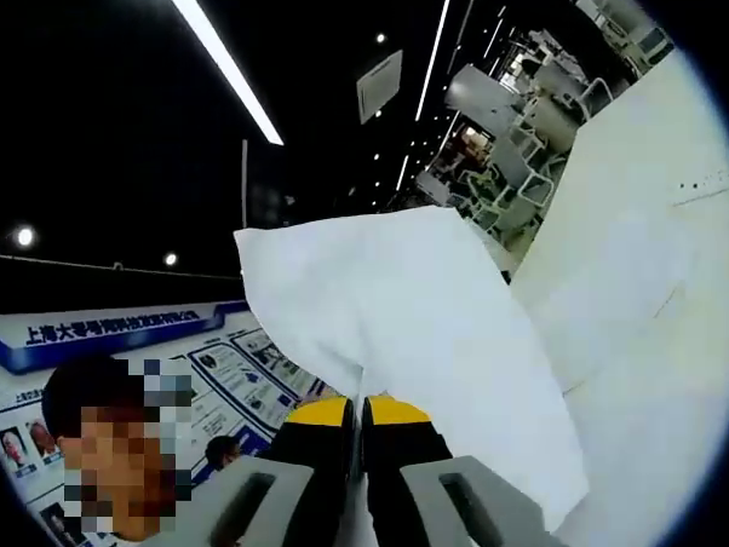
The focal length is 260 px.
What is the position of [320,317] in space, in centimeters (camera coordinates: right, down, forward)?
(-2.4, 2.4, 13.4)

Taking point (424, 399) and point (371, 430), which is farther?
point (424, 399)

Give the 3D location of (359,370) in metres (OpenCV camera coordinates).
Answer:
(-0.003, 0.049, 0.123)

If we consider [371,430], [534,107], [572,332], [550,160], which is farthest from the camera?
[550,160]

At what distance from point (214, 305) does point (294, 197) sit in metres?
2.774

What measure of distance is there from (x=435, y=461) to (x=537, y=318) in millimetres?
440

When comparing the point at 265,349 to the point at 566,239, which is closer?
the point at 566,239

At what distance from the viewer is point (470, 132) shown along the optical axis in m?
4.510

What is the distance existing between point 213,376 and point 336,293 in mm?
2182

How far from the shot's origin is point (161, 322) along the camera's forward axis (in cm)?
172.9

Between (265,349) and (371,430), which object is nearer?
(371,430)

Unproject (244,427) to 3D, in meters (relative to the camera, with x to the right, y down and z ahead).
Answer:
(-0.876, 1.126, 1.461)

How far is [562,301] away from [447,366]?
0.360m

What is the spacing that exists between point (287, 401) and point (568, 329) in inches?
98.92

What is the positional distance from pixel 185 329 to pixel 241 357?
66.1 cm

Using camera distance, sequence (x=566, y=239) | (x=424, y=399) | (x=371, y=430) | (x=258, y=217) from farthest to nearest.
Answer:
(x=258, y=217) → (x=566, y=239) → (x=424, y=399) → (x=371, y=430)

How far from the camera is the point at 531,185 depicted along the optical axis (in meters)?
1.687

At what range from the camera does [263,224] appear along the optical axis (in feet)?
2.931

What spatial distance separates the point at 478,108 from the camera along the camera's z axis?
4.278m

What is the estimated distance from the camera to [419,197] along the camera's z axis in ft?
16.992

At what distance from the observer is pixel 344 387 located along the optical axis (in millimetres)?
120

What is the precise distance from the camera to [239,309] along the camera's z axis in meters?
3.316

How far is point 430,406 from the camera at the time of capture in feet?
0.388
